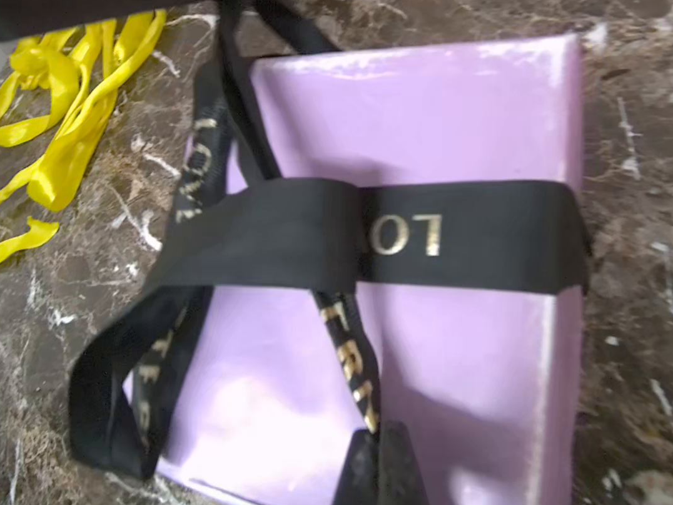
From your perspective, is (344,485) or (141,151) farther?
(141,151)

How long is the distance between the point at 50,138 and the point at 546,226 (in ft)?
1.406

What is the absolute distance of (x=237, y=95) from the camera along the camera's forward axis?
136mm

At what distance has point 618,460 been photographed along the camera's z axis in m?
0.138

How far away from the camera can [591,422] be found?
0.144 metres

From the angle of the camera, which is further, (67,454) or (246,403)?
(67,454)

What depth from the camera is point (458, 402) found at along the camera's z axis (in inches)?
3.95

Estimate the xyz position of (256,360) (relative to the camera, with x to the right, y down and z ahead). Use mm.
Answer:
(-22, 28, 128)

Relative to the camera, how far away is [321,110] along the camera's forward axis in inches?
5.11

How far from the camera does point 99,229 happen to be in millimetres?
318

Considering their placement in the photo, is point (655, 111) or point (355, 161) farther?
point (655, 111)

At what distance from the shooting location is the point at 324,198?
0.112m

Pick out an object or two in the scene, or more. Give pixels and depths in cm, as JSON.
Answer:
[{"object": "black lettered ribbon", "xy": [464, 232], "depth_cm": 10.3}]

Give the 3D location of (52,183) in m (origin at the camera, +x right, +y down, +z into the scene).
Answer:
(-0.205, -0.049, 0.326)

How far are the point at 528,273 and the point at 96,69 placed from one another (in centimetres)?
40.1

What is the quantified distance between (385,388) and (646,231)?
0.379 feet

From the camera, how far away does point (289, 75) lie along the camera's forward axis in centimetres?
13.7
